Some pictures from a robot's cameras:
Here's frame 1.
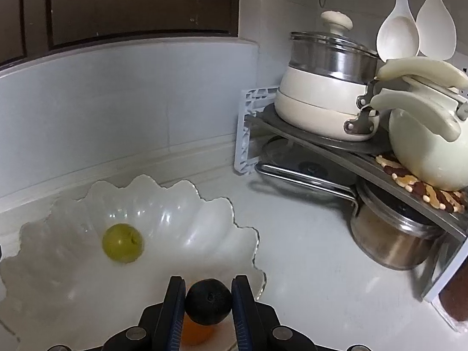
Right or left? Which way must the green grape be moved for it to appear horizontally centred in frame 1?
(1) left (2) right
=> (2) right
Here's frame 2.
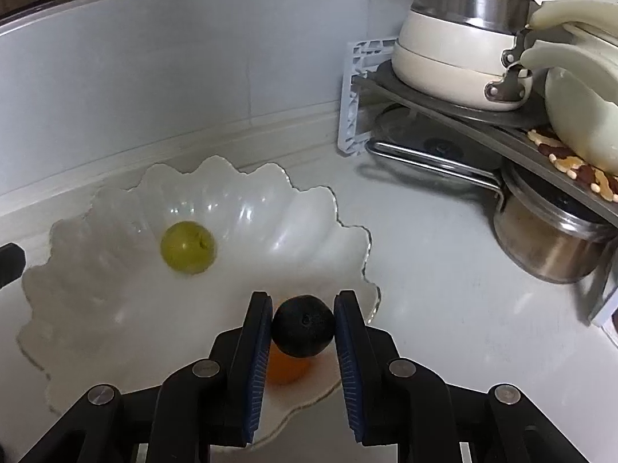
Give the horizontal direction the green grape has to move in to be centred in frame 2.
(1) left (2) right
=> (2) right
